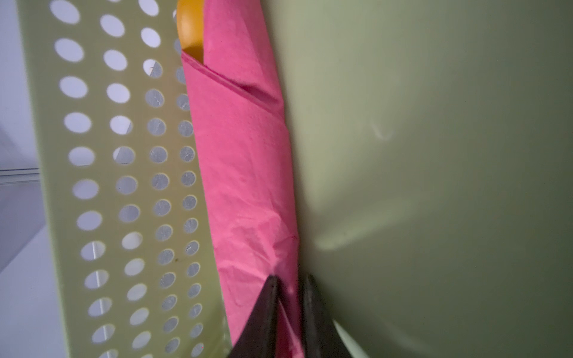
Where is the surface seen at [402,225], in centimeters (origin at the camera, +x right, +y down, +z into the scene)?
(3.6, 1.6, 6.3)

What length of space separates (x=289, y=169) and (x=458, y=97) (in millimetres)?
60

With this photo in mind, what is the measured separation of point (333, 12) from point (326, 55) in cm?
1.3

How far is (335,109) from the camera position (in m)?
0.075

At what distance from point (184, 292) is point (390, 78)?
0.165 meters

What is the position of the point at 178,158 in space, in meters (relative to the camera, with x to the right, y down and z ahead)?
(-0.070, -0.008, 0.126)

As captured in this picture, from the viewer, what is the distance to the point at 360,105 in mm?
68

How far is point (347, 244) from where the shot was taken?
0.254ft

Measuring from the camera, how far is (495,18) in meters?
0.046

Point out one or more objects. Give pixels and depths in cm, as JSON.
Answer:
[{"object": "utensils", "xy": [190, 27], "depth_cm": 10.0}]

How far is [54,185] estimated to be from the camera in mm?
92

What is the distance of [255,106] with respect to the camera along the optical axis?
0.086 m

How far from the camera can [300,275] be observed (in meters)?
0.096

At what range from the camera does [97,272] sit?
0.105m

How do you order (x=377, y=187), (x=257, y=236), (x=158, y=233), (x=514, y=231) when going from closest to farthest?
(x=514, y=231) < (x=377, y=187) < (x=257, y=236) < (x=158, y=233)

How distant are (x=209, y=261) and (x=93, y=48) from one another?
132mm

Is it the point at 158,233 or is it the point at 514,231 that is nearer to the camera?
the point at 514,231

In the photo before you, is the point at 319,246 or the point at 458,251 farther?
the point at 319,246
